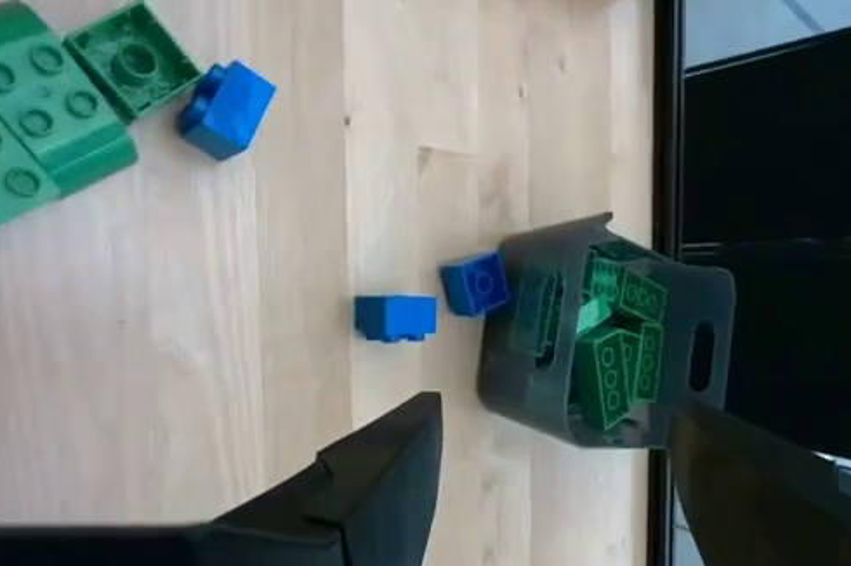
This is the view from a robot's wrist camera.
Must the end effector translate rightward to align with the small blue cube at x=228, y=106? No.
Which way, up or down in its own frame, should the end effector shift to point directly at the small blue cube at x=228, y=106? Up.
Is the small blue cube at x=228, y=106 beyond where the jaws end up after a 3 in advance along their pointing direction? Yes.
